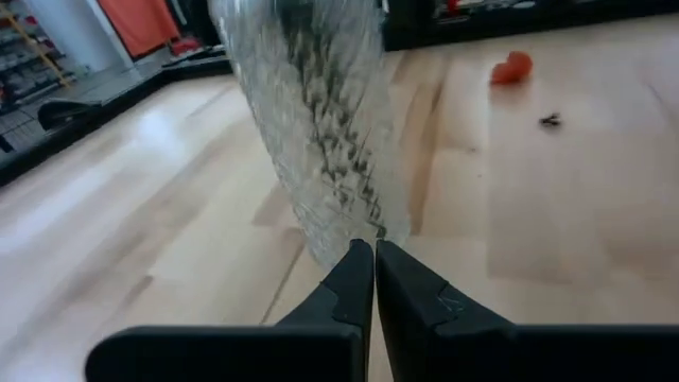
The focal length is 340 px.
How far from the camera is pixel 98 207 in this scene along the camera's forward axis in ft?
0.910

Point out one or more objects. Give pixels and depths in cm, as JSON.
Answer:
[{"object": "loose orange-red petal", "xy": [511, 66], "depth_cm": 28.7}]

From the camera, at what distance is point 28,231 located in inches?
10.60

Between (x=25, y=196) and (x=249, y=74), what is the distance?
35.1cm

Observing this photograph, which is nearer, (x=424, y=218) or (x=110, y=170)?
(x=424, y=218)

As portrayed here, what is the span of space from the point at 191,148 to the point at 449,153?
242 millimetres

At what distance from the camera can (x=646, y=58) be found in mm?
278

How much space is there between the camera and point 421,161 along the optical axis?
0.229 meters

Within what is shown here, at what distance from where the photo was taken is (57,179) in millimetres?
344

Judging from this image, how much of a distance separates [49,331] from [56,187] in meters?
0.208

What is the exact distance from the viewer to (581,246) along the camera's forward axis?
15.0cm

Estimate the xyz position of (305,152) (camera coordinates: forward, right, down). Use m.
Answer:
(0.123, -0.013, -0.015)

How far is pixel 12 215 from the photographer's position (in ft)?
0.978

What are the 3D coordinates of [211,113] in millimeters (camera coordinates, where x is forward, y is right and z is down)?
(407, -156, -97)

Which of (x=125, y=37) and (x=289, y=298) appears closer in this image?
(x=289, y=298)

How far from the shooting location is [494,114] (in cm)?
25.9

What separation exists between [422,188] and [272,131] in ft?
0.375

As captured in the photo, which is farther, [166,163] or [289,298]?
[166,163]
